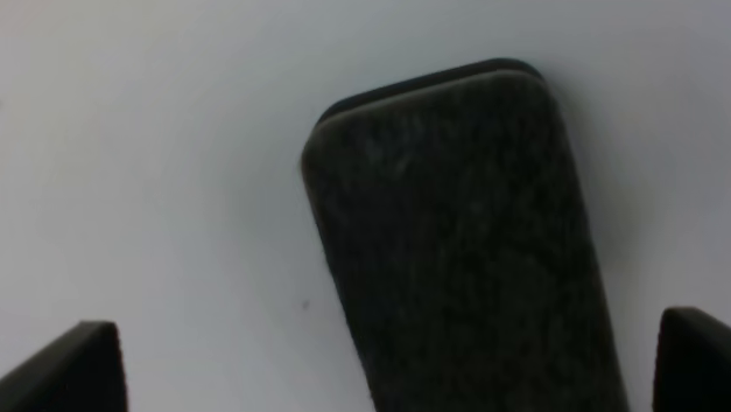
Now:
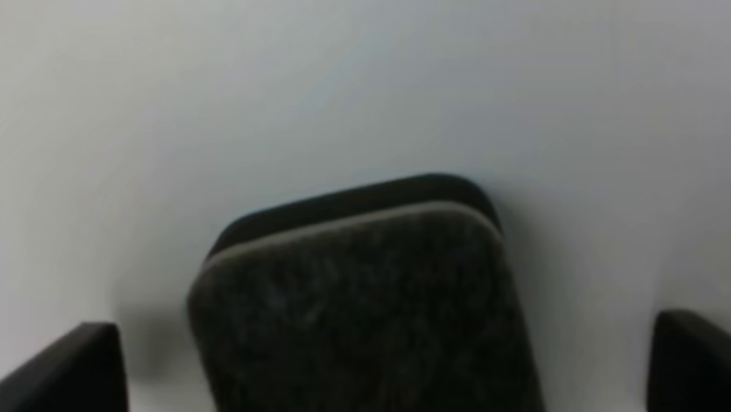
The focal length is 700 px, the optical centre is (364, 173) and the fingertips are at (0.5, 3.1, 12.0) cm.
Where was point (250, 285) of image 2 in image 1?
[352, 142]
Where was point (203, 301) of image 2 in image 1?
[314, 157]
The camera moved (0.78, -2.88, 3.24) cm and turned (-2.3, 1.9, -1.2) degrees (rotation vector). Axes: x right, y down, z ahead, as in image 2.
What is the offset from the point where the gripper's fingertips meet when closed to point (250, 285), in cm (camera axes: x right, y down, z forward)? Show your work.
Match in image 1: (352, 142)
Lens distortion: small
Corrected for the turn = (352, 142) rotated by (2.3, -1.9, 1.2) degrees = (330, 113)
Shift in y = 113 - 285 = -172 px
Pixels from centre = 113 - 173 = -60 px
Depth = (focal length * move down - pixels from centre * move ahead) / shift = (700 * (-2.88) - (-60) * 3.24) / (-172) = (-2016 - (-194.4)) / (-172) = -1821.6 / (-172) = 10.6 cm
Right of the camera = (x - centre x) * depth / focal length = (250 - 364) * 10.6 / 700 = -1.7 cm
Down from the camera = (y - centre y) * depth / focal length = (285 - 173) * 10.6 / 700 = 1.7 cm
Offset = (right, down, depth) - fingertips = (-1.7, 1.7, 10.6) - (0.5, 3.1, 12.0) = (-2.2, -1.4, -1.4) cm
Between the fingers? no
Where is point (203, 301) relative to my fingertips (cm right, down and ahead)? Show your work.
Match in image 1: (314, 157)
Lens distortion: small
Corrected for the turn = (314, 157) rotated by (2.3, -1.9, 1.2) degrees = (291, 127)
Shift in y = 127 - 301 = -174 px
Pixels from centre = 127 - 173 = -46 px
Depth = (focal length * move down - pixels from centre * move ahead) / shift = (700 * (-2.88) - (-46) * 3.24) / (-174) = (-2016 - (-149.04)) / (-174) = -1866.96 / (-174) = 10.7 cm
Right of the camera = (x - centre x) * depth / focal length = (203 - 364) * 10.7 / 700 = -2.5 cm
Down from the camera = (y - centre y) * depth / focal length = (301 - 173) * 10.7 / 700 = 2.0 cm
Offset = (right, down, depth) - fingertips = (-2.5, 2.0, 10.7) - (0.5, 3.1, 12.0) = (-3.0, -1.1, -1.3) cm
Between the fingers? maybe
